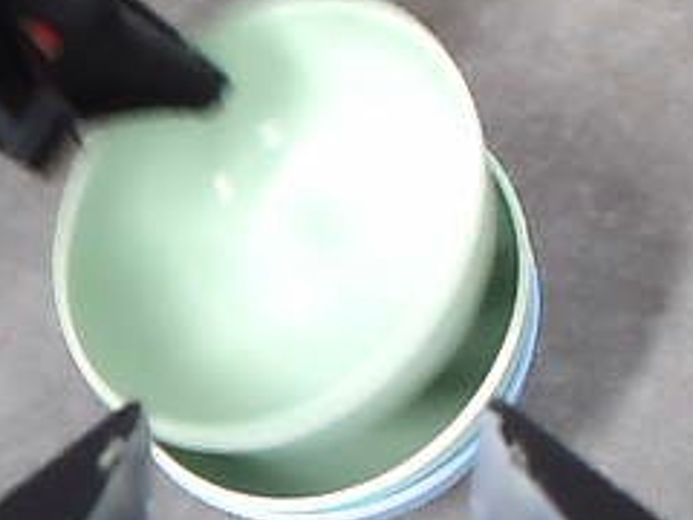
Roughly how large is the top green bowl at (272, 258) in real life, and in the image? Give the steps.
True size ≈ 12.7 cm
Opposite edges: (102, 397), (461, 75)
Apparent size = sqrt((461 - 102)^2 + (397 - 75)^2) = 482 px
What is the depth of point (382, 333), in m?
0.36
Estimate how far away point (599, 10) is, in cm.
50.1
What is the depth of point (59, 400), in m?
0.47
